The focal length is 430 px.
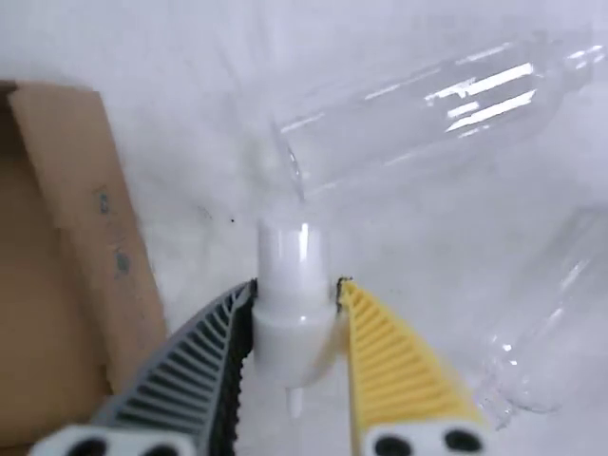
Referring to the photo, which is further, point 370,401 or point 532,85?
point 532,85

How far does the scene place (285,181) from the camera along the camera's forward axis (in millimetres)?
189

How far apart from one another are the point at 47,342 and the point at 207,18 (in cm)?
15.0

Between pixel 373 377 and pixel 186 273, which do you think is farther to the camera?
pixel 186 273

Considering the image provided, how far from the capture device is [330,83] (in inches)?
6.97

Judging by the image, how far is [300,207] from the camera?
0.191 metres

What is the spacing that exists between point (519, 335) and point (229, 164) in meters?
0.146

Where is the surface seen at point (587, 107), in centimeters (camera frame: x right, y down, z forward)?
(11.5, -4.5, 16.9)

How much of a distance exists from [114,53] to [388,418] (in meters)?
0.172

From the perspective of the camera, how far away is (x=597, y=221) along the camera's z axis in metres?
0.181

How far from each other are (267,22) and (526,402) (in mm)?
205

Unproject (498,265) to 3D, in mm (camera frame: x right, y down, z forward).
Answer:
(90, 19, 193)

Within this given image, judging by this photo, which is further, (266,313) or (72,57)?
(72,57)

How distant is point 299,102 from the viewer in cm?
17.9

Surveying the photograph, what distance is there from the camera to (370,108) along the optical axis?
0.179 m

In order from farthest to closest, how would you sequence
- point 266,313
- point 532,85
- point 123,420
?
point 532,85 → point 266,313 → point 123,420

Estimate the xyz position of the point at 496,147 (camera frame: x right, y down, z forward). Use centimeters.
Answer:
(8.3, -3.1, 17.9)

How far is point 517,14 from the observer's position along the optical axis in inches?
6.45

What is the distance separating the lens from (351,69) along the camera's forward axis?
6.90 inches

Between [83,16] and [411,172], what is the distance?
149 mm

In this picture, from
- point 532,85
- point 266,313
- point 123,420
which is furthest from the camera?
point 532,85

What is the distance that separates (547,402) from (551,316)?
0.164 ft

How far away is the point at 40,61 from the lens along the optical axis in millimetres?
180
